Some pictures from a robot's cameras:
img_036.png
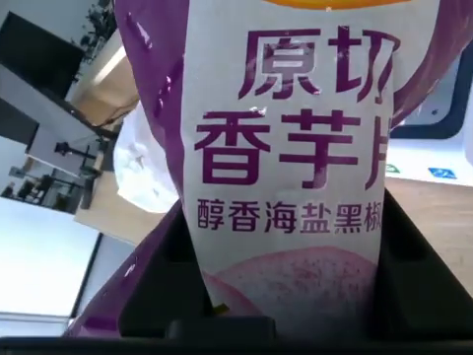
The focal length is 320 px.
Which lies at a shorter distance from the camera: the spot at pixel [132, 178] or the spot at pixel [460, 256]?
The spot at pixel [460, 256]
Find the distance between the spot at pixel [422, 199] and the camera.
259 mm
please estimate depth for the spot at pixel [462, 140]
198 mm
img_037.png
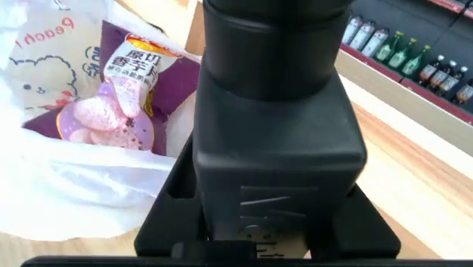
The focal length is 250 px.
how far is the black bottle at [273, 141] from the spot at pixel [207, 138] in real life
15 mm
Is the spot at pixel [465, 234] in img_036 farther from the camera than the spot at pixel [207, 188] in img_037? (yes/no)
Yes
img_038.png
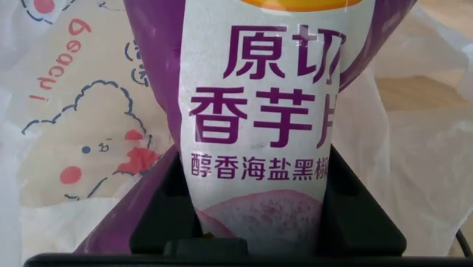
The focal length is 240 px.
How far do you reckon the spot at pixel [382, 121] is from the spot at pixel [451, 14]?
161 mm
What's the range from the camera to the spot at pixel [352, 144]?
185 mm
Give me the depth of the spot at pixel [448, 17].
244 mm
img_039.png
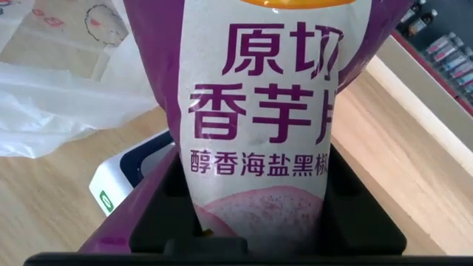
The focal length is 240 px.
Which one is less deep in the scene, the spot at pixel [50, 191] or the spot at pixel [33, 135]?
The spot at pixel [33, 135]
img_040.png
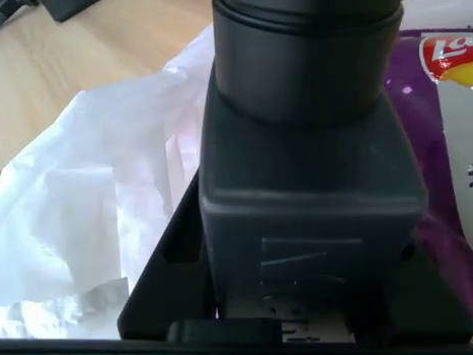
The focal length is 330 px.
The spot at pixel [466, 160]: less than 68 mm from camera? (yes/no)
No
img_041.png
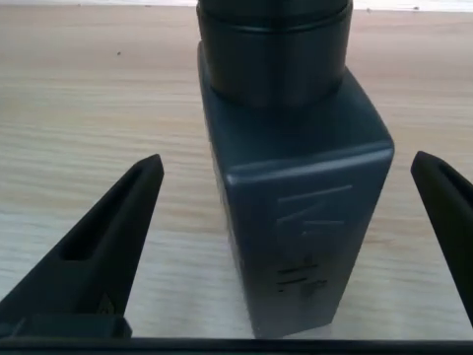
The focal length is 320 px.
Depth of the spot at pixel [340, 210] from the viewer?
69 mm
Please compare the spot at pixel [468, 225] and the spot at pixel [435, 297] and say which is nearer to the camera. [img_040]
The spot at pixel [435, 297]
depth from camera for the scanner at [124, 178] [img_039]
184 mm
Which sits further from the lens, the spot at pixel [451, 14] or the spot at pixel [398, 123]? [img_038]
The spot at pixel [451, 14]
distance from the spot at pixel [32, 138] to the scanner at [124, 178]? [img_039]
69 mm
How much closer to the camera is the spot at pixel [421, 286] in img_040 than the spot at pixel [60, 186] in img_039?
135 mm
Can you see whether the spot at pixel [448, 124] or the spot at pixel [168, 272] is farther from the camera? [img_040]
The spot at pixel [448, 124]
